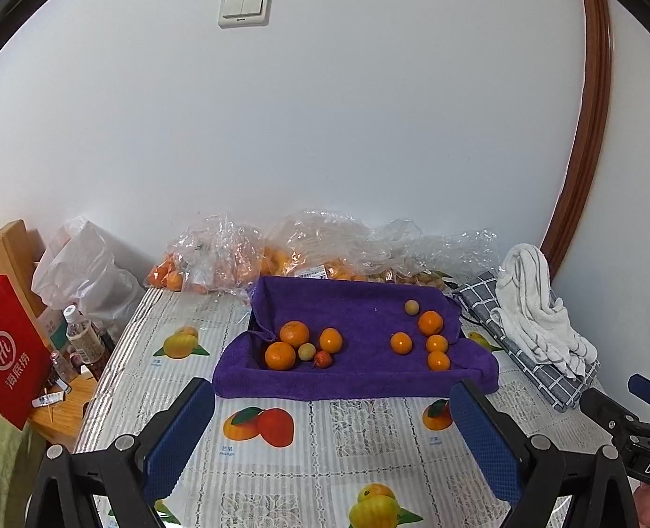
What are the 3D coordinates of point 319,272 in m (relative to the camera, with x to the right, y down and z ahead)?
(-0.010, 0.016, 0.530)

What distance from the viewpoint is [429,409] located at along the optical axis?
0.33 m

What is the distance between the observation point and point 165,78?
405mm

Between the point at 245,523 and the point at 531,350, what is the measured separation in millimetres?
498

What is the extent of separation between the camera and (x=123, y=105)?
41.4cm

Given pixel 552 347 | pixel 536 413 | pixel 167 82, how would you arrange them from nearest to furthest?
1. pixel 536 413
2. pixel 552 347
3. pixel 167 82

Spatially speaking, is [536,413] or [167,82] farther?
[167,82]

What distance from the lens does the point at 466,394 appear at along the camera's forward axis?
90 millimetres

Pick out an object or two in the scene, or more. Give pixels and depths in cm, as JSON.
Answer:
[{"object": "purple towel-lined tray", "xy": [361, 376], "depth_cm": 32.9}, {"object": "white towel", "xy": [540, 301], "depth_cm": 41.1}, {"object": "pale green fruit", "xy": [306, 351], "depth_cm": 37.5}]

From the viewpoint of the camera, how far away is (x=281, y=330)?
40.1 cm

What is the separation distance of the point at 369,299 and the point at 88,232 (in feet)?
1.81

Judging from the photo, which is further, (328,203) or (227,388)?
(328,203)

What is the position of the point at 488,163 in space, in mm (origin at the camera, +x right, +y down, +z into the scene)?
(351, -230, 537)

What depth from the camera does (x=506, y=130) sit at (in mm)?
495

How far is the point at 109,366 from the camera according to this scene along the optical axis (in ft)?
1.06

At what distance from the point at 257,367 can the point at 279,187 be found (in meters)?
0.34

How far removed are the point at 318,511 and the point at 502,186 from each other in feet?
2.28

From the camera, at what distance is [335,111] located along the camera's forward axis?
479mm
